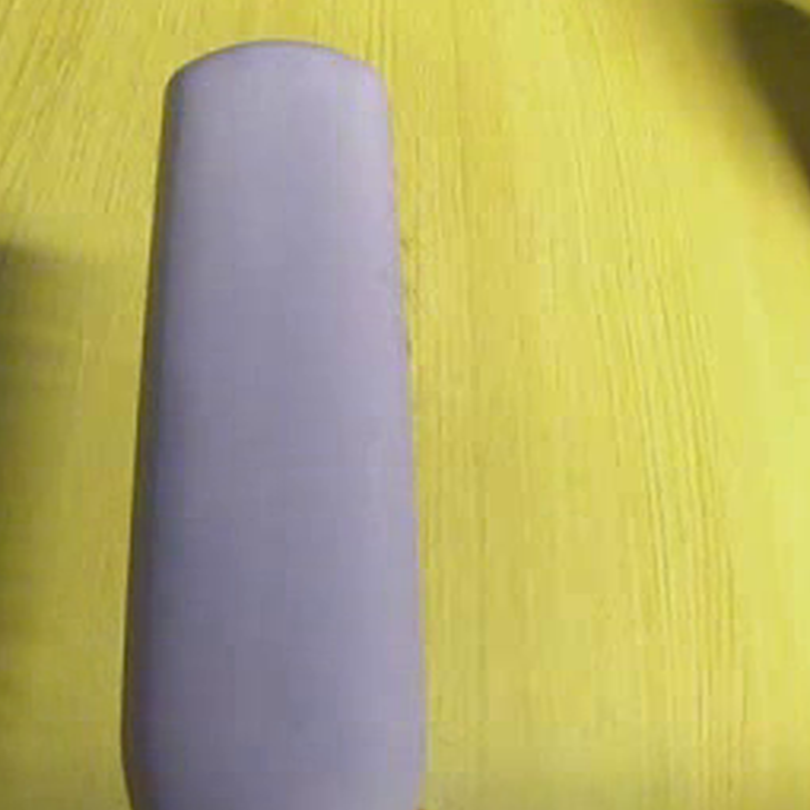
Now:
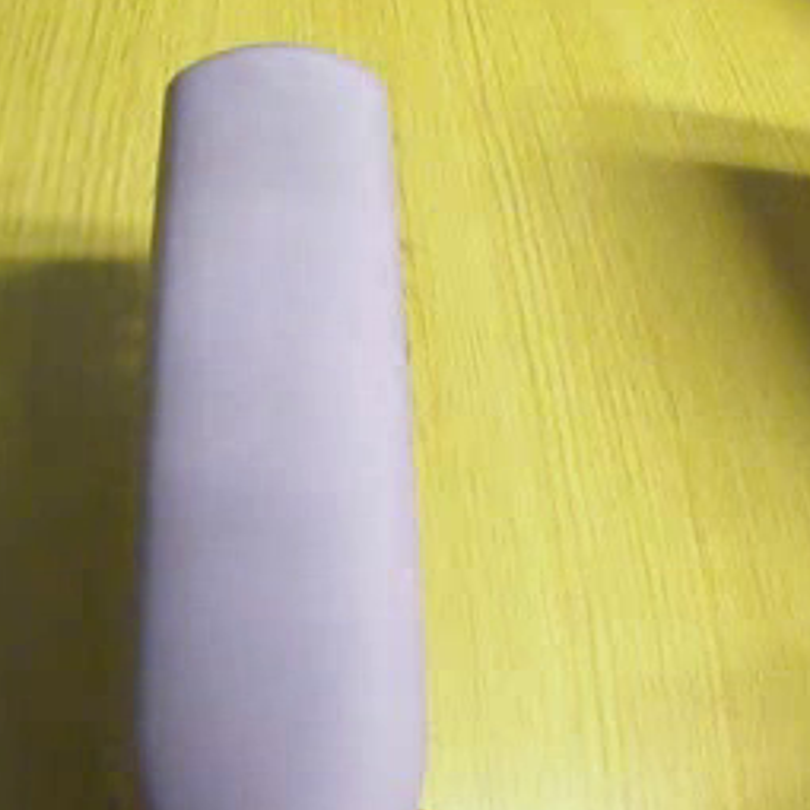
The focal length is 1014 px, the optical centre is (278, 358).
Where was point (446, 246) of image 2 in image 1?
hidden
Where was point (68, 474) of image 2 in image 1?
out of view
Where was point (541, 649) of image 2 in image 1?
hidden
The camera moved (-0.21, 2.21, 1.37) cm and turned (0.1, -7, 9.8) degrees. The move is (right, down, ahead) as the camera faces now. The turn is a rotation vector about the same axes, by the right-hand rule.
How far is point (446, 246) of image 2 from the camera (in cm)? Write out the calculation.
In image 1: hidden, so can't triangulate
Estimated depth ≈ 28.2 cm
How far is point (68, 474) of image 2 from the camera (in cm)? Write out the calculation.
In image 1: out of view, so can't triangulate
Estimated depth ≈ 22.2 cm
